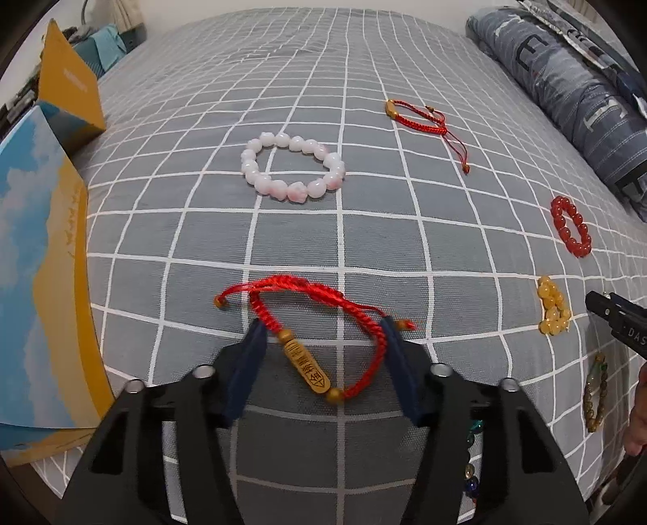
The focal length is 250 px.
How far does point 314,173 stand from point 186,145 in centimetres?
12.8

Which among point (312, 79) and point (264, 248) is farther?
point (312, 79)

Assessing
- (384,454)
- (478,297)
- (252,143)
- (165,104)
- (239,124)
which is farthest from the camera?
(165,104)

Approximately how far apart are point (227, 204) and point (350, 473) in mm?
163

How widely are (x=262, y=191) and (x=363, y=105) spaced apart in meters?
0.167

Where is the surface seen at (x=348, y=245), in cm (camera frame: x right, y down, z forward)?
(1.4, -1.1, 13.4)

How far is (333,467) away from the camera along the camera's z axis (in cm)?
8.4

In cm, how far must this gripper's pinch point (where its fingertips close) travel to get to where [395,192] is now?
10.0

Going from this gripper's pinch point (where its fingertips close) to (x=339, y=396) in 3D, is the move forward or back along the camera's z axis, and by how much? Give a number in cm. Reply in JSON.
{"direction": "back", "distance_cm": 3.2}

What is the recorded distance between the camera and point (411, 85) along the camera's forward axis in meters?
0.289

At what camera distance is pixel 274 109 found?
8.44 inches

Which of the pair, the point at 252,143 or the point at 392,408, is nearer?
the point at 392,408

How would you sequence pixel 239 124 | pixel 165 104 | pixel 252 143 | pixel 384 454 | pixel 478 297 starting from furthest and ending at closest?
pixel 165 104, pixel 239 124, pixel 252 143, pixel 478 297, pixel 384 454

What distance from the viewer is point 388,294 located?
0.403 ft

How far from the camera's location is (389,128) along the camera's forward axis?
20.0cm

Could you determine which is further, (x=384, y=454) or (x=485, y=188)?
(x=485, y=188)

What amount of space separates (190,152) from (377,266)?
17.8 cm

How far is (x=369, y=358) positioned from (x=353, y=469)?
5.6 cm

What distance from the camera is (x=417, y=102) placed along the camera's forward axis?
24.4cm

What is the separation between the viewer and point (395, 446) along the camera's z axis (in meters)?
0.088

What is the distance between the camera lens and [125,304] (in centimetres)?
11.4

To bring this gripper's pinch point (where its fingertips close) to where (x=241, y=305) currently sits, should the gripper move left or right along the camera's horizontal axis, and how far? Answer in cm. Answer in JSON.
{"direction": "left", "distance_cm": 4.0}

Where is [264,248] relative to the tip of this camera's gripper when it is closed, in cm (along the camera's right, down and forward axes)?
(-3.1, -4.4, 0.1)

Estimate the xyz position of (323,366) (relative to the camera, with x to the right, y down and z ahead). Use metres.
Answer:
(0.001, 0.046, 0.107)

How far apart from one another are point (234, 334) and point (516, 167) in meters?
0.302

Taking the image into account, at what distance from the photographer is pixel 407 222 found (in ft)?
0.471

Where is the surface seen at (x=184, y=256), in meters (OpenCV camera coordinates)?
(-0.080, -0.005, 0.128)
